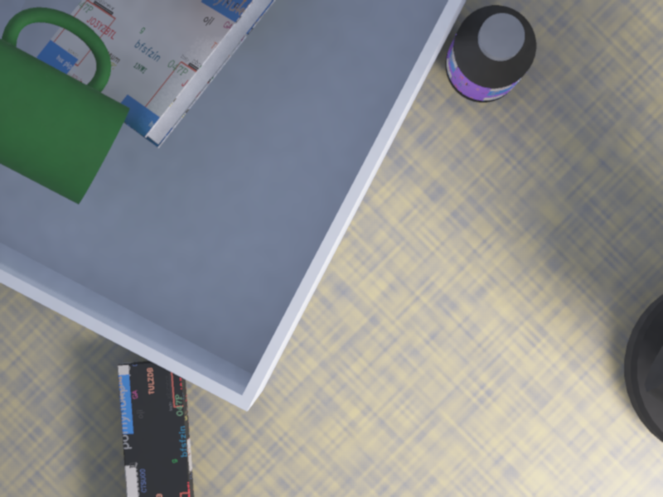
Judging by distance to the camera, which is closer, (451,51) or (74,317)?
(74,317)

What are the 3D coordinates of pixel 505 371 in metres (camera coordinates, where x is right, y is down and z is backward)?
(0.130, 0.092, -1.202)

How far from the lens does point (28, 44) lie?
1.21 m

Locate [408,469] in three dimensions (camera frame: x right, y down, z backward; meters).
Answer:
(0.057, 0.165, -1.200)

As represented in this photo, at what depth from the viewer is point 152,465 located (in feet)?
3.83

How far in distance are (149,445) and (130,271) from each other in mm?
132

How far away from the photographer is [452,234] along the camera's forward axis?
1205mm

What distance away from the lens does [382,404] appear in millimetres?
1202

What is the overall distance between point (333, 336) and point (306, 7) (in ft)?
0.81

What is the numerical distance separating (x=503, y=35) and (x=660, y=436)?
32.0 cm

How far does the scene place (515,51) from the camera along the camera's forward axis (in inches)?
42.12

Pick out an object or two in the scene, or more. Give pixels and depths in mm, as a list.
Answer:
- mug (55, 110): 1002 mm

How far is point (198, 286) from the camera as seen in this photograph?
1201 mm

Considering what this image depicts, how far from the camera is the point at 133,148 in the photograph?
3.951 feet

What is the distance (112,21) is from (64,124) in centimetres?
14.0

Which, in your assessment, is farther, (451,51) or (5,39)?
(451,51)

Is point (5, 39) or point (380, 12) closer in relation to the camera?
point (5, 39)

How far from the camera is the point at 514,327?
47.37 inches
